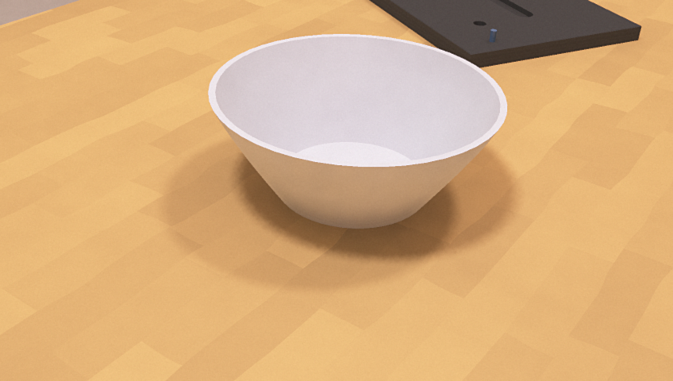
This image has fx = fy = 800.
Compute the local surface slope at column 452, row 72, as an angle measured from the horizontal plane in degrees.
64°

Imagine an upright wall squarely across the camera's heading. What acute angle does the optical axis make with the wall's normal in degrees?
33°

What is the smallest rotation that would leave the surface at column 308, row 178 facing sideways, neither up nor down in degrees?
29°

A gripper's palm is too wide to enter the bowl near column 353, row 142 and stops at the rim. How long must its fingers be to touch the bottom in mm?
53mm

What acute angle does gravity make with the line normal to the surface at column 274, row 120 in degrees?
58°

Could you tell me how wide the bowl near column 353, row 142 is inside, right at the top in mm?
143mm

